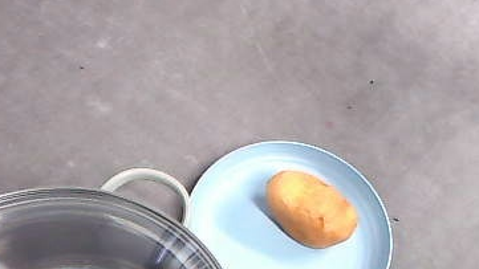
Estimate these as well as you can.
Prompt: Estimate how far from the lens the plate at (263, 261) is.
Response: 57.8 cm

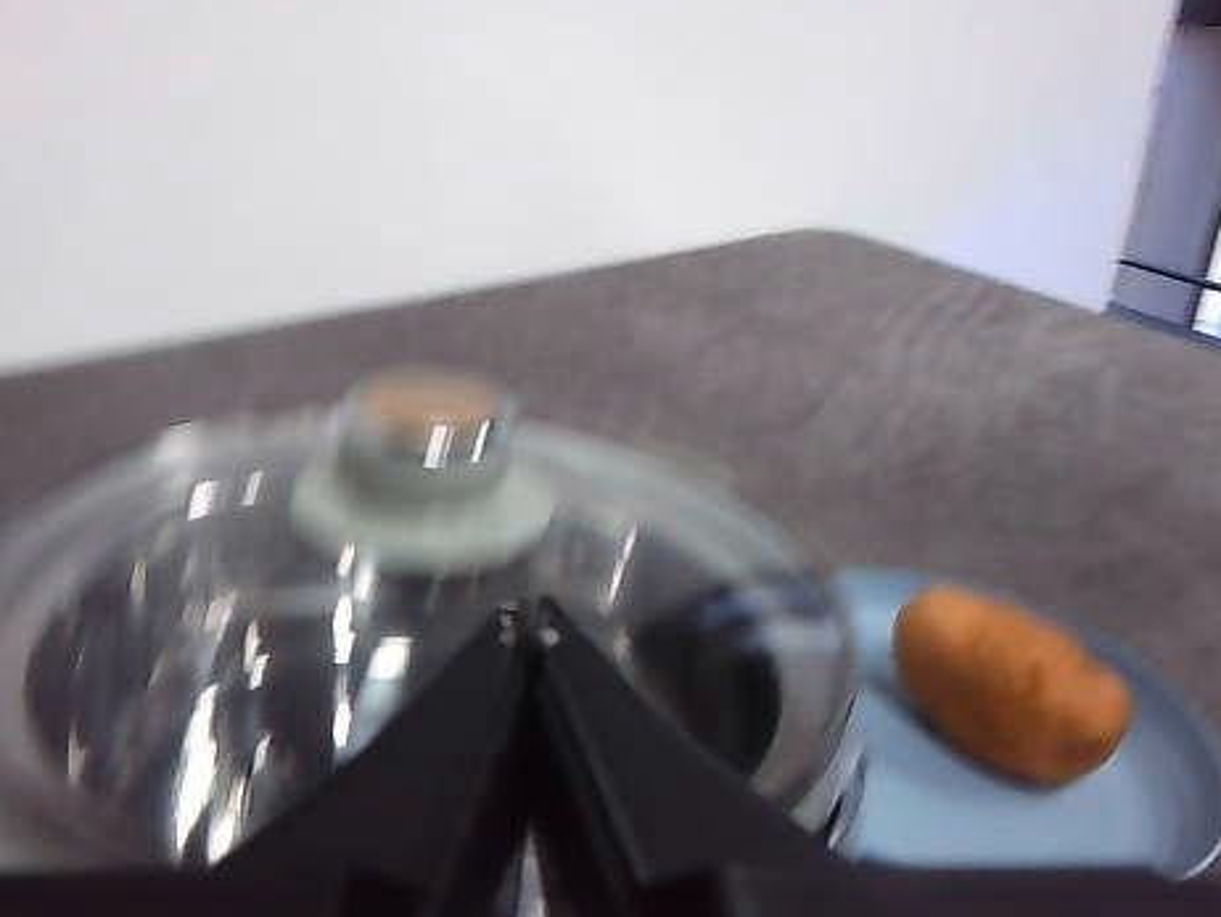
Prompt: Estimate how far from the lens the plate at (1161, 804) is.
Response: 46.8 cm

